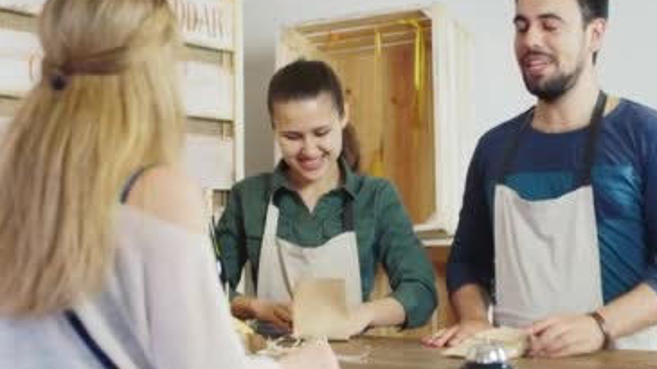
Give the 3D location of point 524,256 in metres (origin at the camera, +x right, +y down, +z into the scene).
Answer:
(0.44, 0.16, 2.80)

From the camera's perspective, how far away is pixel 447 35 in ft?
14.9

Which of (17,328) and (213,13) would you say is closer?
(17,328)

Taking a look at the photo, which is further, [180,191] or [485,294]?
[485,294]

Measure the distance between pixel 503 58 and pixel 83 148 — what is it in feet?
11.8

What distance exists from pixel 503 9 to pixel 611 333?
2.75 m

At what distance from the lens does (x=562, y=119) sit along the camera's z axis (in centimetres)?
287

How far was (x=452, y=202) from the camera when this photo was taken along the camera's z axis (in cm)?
462

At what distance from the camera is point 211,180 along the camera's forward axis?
383 centimetres

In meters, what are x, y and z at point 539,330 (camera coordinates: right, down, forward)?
(0.39, 0.27, 2.31)

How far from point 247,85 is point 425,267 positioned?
2.58 metres

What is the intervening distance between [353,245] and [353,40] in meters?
1.99

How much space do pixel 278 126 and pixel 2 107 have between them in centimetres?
70

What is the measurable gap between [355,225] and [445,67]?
1550 mm

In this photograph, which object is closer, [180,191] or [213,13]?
[180,191]

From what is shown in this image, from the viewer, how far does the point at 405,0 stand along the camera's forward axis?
17.2 ft

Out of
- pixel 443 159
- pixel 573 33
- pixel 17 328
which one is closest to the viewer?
pixel 17 328

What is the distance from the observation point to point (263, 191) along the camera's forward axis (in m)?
3.25

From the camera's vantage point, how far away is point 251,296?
341cm

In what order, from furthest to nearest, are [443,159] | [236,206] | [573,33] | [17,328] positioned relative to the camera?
[443,159] > [236,206] > [573,33] > [17,328]

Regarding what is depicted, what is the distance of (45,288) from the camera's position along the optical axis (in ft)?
5.05

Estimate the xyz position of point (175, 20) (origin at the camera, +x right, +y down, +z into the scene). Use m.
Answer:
(-0.21, -0.23, 1.71)

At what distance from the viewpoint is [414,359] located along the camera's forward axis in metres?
2.30
